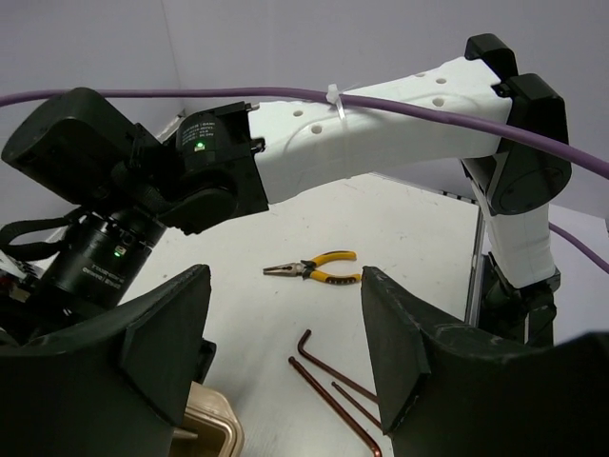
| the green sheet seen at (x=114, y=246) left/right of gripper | not visible |
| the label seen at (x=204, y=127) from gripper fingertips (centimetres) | 16 |
